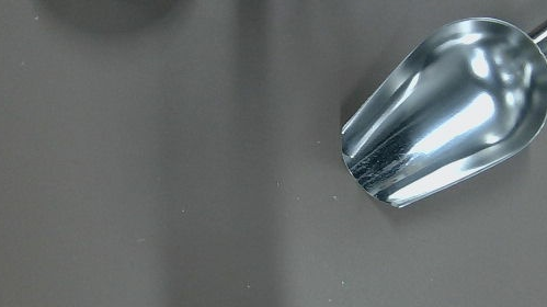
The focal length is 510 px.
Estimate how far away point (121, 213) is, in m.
0.385
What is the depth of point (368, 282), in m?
0.376
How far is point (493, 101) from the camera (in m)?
0.350
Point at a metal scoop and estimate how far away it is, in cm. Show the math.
Location: (467, 100)
Edge pixels: (481, 19), (538, 132)
Apparent size = sqrt((538 - 481)**2 + (132 - 19)**2) = 127 px
Physical size ~ 8.5 cm
Depth = focal length * physical size / apparent size = 510 * 8.5 / 127 = 34.1 cm
